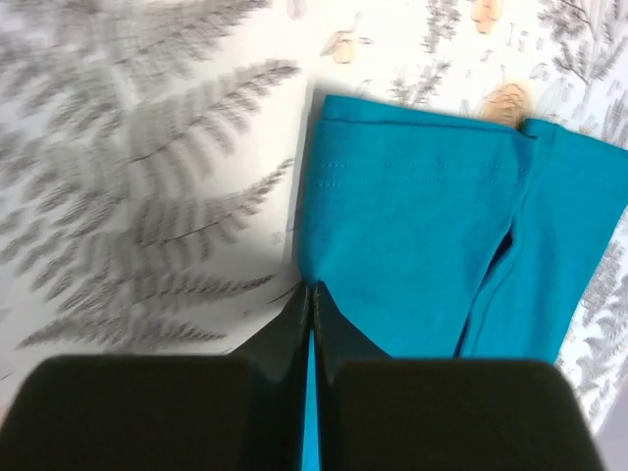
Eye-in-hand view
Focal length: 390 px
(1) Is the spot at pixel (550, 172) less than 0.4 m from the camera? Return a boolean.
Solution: True
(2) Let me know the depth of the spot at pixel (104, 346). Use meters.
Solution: 0.12
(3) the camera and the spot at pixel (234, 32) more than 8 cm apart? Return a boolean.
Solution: True
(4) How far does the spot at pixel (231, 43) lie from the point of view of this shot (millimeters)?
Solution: 108
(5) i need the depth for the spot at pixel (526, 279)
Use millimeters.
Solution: 226
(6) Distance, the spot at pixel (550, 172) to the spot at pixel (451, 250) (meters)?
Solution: 0.07
